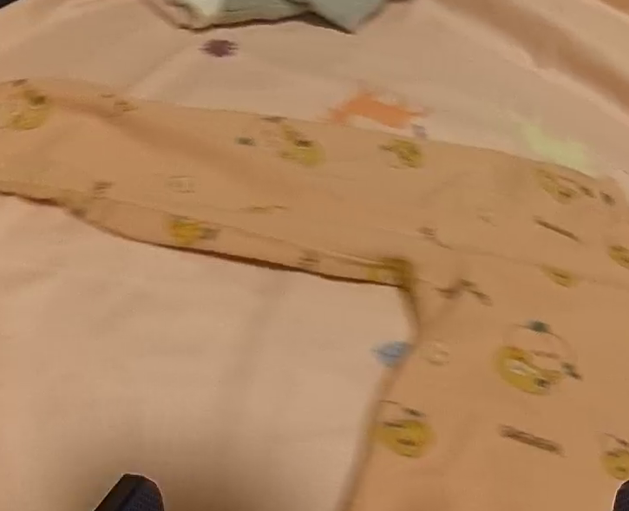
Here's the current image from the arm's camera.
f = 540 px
From where the picture was taken, the spot at (415, 441) is about 18.5 cm away.
The camera is separated from the spot at (444, 412) by 19.5 cm.
In camera coordinates, the spot at (117, 219) has a depth of 22.4 cm.
The photo places the spot at (173, 479) at a depth of 16.4 cm.
The camera's distance to the spot at (257, 239) comes out to 22.8 cm.
